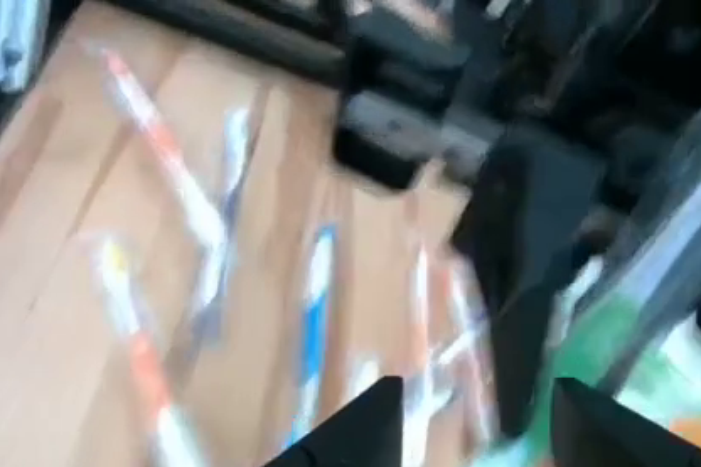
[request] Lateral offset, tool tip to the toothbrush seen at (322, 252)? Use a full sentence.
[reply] The TCP must translate sideways to align with the toothbrush seen at (322, 252), by 8.4 cm to the left.
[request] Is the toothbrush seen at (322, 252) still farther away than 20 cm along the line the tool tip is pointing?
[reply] yes
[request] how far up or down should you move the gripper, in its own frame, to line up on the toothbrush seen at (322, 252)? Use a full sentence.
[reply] The gripper's vertical error to the toothbrush seen at (322, 252), expressed in its own frame, is 4.5 cm down.
